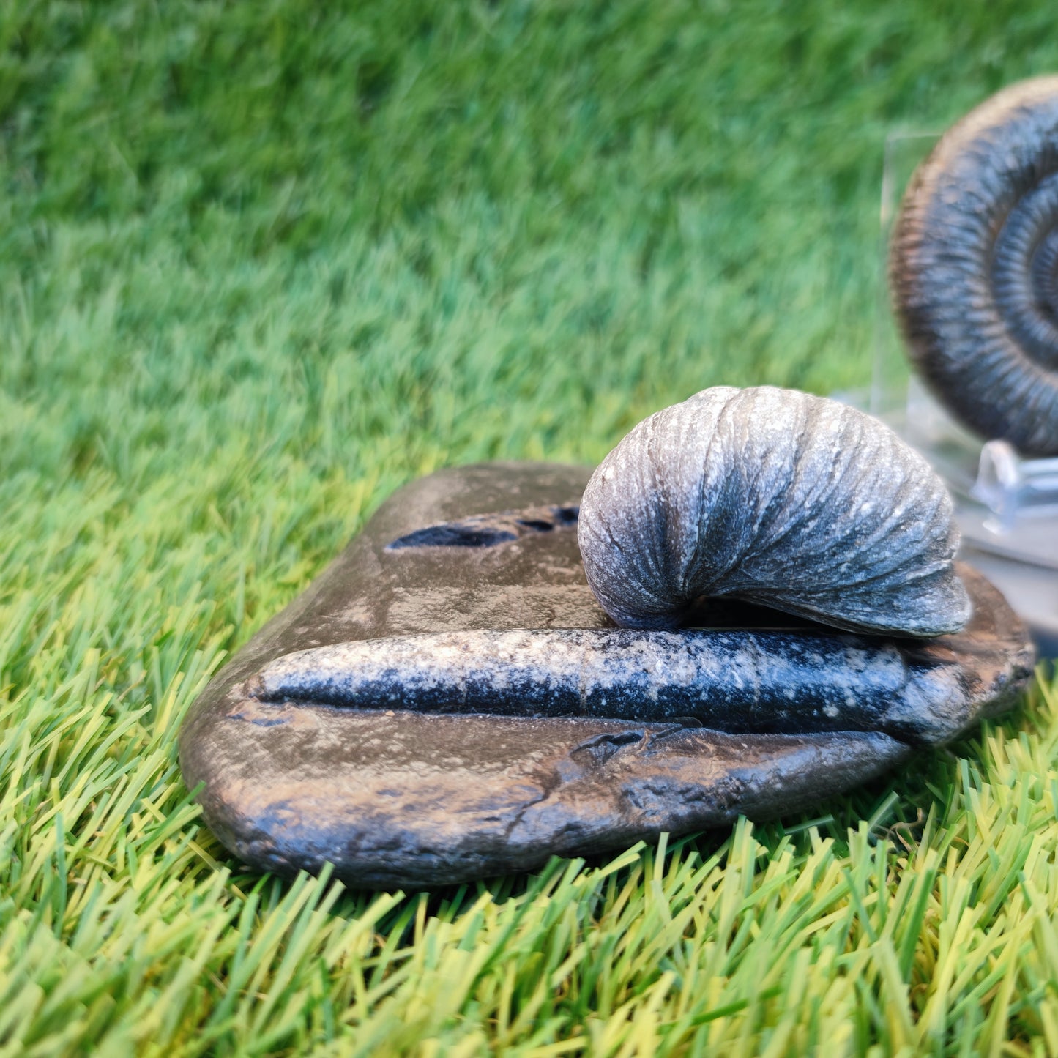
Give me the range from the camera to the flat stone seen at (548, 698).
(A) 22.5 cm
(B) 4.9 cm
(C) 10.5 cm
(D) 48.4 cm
A
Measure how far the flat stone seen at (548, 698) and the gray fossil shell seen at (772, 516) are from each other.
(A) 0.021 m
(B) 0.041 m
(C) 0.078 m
B
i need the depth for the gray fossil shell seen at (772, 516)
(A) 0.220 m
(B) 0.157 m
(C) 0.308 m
A
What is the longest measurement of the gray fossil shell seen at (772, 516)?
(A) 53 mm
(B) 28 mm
A
